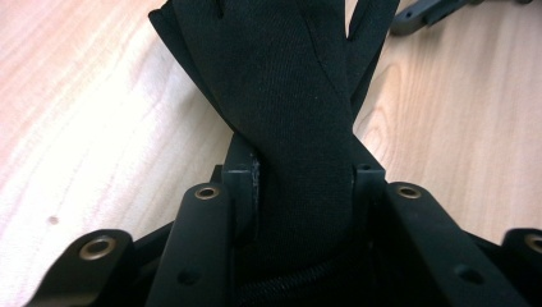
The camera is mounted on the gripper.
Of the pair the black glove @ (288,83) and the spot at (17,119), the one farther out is the spot at (17,119).
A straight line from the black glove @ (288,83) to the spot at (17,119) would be 0.13 metres long.
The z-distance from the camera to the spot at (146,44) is 0.15 metres.
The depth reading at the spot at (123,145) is 0.13 metres.
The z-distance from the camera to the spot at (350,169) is 0.08 metres.
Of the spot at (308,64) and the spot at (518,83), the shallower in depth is the spot at (308,64).
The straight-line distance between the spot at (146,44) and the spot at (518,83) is 0.25 metres.
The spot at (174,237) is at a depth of 0.06 metres.
